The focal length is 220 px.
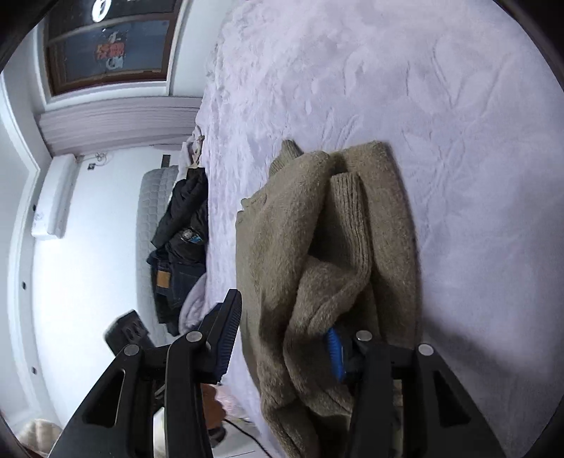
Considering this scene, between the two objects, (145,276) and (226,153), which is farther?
(145,276)

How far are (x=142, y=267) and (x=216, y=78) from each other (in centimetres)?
139.1

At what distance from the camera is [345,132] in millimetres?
115

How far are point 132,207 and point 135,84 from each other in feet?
3.959

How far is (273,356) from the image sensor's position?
11.1 cm

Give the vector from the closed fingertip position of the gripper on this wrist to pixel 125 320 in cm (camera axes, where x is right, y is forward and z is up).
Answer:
(-18.8, 8.0, -6.3)

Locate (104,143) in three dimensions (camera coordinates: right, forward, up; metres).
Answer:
(-1.778, 1.554, 0.995)

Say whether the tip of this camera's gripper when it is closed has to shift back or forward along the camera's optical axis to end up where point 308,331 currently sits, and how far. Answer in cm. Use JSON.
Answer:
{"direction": "back", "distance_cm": 3.5}

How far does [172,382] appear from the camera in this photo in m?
0.051

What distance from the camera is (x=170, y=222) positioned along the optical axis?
2.714ft

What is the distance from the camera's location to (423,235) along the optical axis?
7.7 centimetres

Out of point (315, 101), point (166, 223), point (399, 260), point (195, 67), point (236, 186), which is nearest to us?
point (399, 260)

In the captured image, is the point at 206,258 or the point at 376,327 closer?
the point at 376,327

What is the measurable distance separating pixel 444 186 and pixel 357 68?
0.086 m

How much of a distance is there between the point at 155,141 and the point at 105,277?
1.481 meters

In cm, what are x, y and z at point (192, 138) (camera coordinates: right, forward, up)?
(-59.7, 134.8, 72.2)

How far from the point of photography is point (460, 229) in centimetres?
6.1

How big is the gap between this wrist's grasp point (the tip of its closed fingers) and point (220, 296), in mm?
553

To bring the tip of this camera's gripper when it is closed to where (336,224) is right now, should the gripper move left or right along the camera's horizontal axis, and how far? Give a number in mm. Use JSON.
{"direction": "right", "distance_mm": 31}

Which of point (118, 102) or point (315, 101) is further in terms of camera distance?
point (118, 102)

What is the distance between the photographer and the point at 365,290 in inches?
3.98

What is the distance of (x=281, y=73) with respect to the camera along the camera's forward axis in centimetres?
17.3

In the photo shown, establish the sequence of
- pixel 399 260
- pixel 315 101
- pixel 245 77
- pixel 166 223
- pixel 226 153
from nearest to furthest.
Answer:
pixel 399 260, pixel 315 101, pixel 245 77, pixel 226 153, pixel 166 223

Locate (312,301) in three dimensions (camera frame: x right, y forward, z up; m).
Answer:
(0.017, 0.096, -0.028)

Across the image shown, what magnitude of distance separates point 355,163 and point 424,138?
0.044 m

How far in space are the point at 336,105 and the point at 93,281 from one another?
2.165 meters

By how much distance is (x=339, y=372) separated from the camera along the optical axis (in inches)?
2.57
